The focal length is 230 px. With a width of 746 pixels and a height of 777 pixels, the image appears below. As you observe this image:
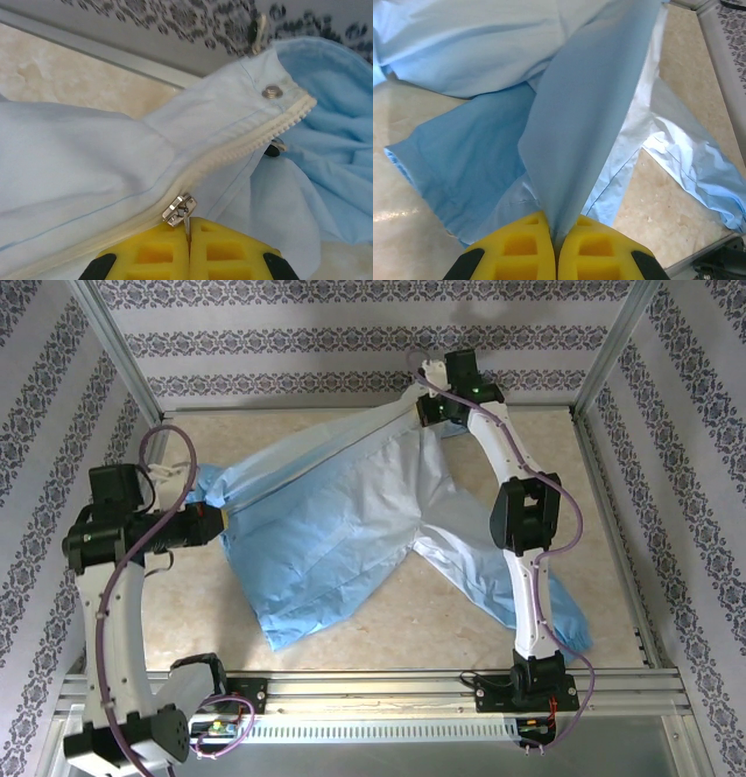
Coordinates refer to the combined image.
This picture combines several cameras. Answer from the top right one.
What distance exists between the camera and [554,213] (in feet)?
0.259

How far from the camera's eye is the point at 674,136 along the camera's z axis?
0.512m

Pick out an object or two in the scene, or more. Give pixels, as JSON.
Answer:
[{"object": "jacket fabric", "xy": [589, 116]}]

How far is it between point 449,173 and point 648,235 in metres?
0.399

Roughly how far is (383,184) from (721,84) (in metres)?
0.945

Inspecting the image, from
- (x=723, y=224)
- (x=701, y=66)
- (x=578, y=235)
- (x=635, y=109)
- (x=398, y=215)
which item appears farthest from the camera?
(x=701, y=66)

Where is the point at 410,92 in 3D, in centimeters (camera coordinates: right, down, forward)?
(-21.1, -7.1, 33.0)

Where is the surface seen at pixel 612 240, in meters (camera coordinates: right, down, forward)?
(0.017, 0.030, 0.070)

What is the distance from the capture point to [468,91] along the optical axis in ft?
1.083

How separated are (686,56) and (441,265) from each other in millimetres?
804

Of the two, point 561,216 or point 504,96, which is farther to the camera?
point 504,96

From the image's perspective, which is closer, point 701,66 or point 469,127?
point 469,127

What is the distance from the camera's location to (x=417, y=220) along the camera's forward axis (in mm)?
298

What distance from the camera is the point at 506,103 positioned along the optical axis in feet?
1.105

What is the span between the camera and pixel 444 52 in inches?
12.23

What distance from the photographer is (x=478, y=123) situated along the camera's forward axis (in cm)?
31.8

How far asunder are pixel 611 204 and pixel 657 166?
0.188 metres

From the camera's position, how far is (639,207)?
1.553 feet
